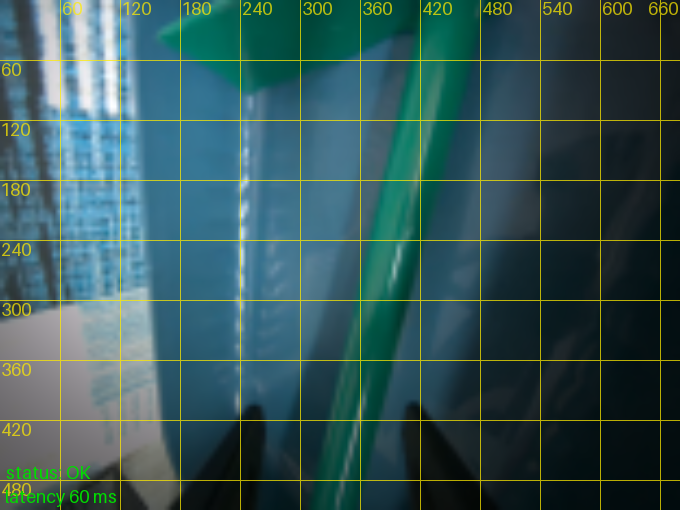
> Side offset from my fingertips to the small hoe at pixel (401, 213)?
Centering the tool tip on the small hoe at pixel (401, 213) calls for a sideways translation of 2.4 centimetres right.
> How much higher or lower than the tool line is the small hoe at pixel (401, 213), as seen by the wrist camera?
The vertical component of the small hoe at pixel (401, 213)'s offset from the gripper axis, in the wrist image, is 5.2 centimetres up.
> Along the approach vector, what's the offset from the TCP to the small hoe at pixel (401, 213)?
Counting only the direction the gripper points, the small hoe at pixel (401, 213) is ahead of the jaw tips by 4.1 centimetres.
